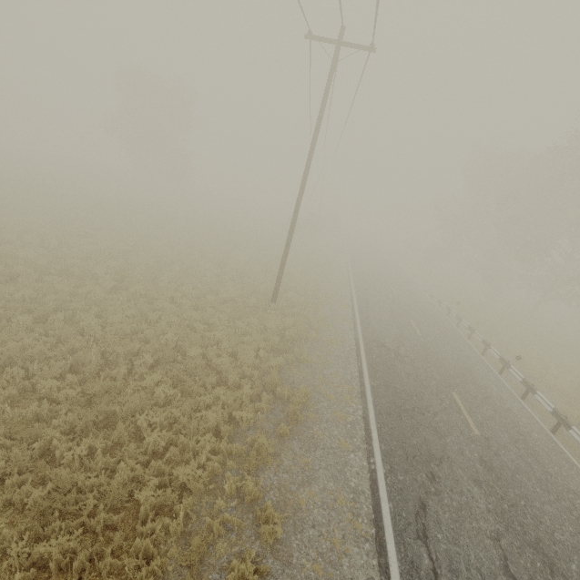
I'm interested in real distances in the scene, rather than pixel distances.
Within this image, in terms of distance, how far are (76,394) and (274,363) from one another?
5.50 metres

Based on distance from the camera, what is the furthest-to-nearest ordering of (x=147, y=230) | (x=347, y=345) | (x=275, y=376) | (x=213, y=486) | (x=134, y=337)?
1. (x=147, y=230)
2. (x=347, y=345)
3. (x=134, y=337)
4. (x=275, y=376)
5. (x=213, y=486)

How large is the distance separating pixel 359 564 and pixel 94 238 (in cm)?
1920

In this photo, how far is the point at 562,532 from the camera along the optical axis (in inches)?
278

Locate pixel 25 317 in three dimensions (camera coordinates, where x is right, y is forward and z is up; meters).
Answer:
(-8.25, 9.09, -0.86)

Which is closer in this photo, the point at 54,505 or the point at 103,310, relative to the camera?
the point at 54,505

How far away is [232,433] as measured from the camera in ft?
24.8

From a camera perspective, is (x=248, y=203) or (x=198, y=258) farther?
(x=248, y=203)

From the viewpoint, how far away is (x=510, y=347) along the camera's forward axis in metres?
19.2

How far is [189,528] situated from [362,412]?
233 inches

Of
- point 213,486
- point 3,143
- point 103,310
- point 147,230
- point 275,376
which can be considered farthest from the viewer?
point 3,143

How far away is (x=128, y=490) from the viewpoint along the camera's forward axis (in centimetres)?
551

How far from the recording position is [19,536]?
4.76 m

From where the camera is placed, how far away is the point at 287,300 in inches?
670

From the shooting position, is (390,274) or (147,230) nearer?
(147,230)

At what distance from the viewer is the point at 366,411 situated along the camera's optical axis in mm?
9512

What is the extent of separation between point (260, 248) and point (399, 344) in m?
15.8

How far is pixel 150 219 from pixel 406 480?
995 inches

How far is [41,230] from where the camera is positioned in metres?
15.8

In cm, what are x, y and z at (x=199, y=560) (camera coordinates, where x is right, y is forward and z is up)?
(-154, 498, -464)

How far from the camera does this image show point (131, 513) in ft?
17.9
